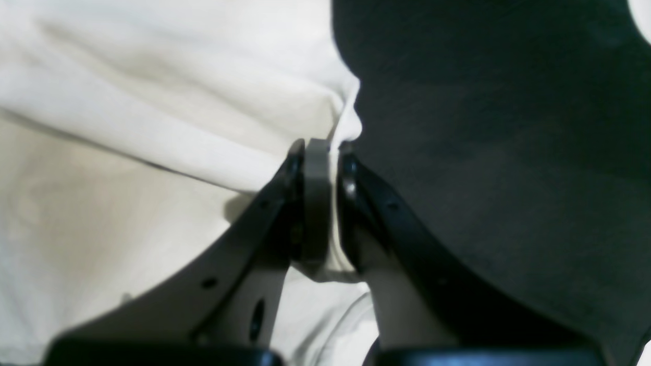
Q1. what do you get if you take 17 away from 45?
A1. 45 minus 17 is 28.

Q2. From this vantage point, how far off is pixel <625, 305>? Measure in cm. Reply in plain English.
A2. It's about 21.8 centimeters away.

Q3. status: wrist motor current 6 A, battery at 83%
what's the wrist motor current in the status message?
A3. the wrist motor current is 6 A.

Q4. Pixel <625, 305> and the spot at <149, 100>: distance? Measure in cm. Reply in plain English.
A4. roughly 35.9 centimeters

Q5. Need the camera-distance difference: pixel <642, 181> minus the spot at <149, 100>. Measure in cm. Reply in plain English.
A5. I'd say 6.7 centimeters.

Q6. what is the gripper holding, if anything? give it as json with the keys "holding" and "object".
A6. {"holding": true, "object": "white fabric"}

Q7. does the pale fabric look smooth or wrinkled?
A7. it looks wrinkled, with soft folds and creases.

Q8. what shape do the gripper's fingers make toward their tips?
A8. they taper to narrow tips that come together.

